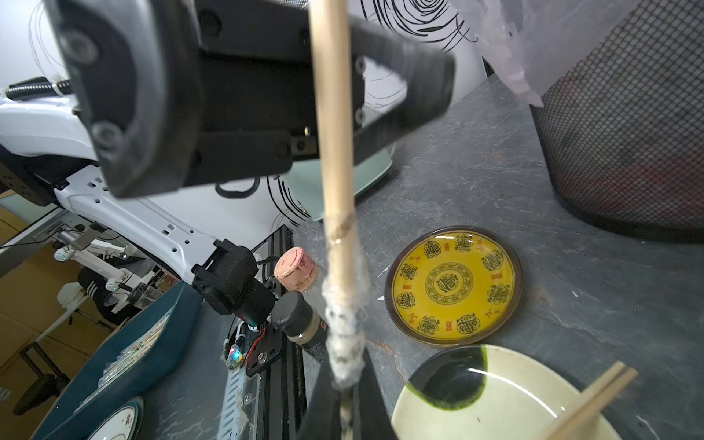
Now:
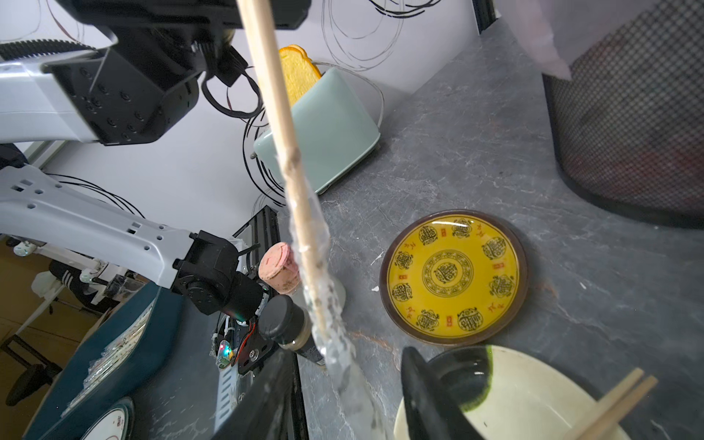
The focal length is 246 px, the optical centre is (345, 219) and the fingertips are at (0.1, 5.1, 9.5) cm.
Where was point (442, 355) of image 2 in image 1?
[439, 354]
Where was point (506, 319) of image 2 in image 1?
[500, 322]
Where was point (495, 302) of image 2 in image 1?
[492, 308]
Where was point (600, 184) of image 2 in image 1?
[587, 201]
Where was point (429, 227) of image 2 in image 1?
[433, 242]
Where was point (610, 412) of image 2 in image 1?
[592, 401]
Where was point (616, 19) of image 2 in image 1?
[570, 60]
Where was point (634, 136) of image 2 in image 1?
[605, 154]
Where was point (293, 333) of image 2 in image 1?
[301, 326]
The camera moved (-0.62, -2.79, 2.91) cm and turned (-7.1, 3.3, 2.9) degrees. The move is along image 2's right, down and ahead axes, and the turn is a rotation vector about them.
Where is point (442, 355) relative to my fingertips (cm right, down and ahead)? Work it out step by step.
In image 1: (439, 354)
Lens distortion: small
With the camera's turn undone = (439, 354) rotated by (7.1, -3.3, -2.9) degrees = (424, 310)
Shift in y = 310 - 355 = -45 px
Pixels from centre = 310 - 219 = 91 px
Depth = (focal length · move down - pixels from centre · move ahead) / shift = (246 · (-2.79) - 91 · 2.91) / (-45) = (-686.34 - 264.81) / (-45) = -951.15 / (-45) = 21.1 cm
Right of the camera ≈ 8.3 cm
Down from the camera ≈ 10.9 cm
Offset = (right, down, depth) - fingertips = (8.3, 10.9, 21.1) - (0.1, 5.1, 9.5) = (8.2, 5.8, 11.6) cm
If I closed now, would that point be between the fingertips? no
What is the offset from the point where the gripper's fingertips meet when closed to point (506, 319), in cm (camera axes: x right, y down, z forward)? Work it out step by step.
In image 1: (500, 322)
Lens distortion: small
With the camera's turn undone = (500, 322) rotated by (7.1, -3.3, -2.9) degrees = (479, 278)
Shift in y = 278 - 319 = -41 px
Pixels from centre = 278 - 219 = 59 px
Depth = (focal length · move down - pixels from centre · move ahead) / shift = (246 · (-2.79) - 59 · 2.91) / (-41) = (-686.34 - 171.69) / (-41) = -858.03 / (-41) = 20.9 cm
Right of the camera ≈ 13.7 cm
Down from the camera ≈ 8.0 cm
Offset = (right, down, depth) - fingertips = (13.7, 8.0, 20.9) - (0.1, 5.1, 9.5) = (13.6, 2.9, 11.4) cm
If I closed now, would that point be between the fingertips? no
